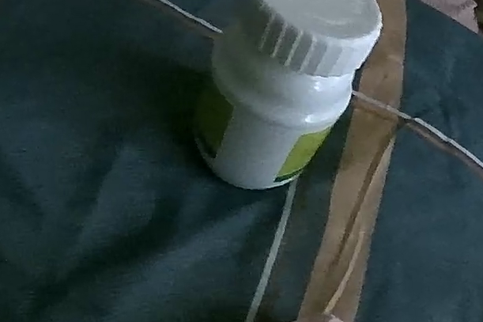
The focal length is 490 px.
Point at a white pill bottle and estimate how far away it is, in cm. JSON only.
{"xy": [307, 25], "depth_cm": 14.2}
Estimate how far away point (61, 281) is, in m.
0.19
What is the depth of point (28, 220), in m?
0.20
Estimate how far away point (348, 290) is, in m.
0.21
